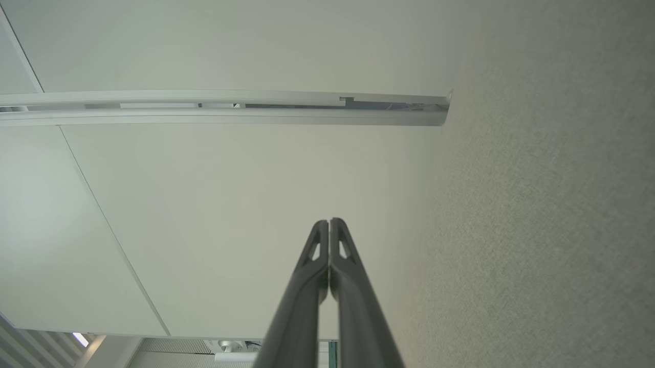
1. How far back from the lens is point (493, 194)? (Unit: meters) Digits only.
0.222
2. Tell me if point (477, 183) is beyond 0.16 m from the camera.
Yes.
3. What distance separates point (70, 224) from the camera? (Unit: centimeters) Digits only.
82.6
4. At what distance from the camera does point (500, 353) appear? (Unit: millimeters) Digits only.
203
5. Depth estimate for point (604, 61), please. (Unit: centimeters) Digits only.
12.6
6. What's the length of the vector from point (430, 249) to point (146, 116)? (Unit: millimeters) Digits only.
745
